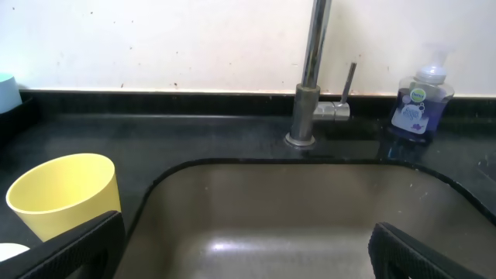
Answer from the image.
### Compute the distance along the gripper's forward axis from the finger tips to the chrome tap at pixel (310,70). Use a full sentence.
The gripper's remaining advance to be level with the chrome tap at pixel (310,70) is 12.2 inches.

### Is the tool tip left of the chrome tap at pixel (310,70)?
yes

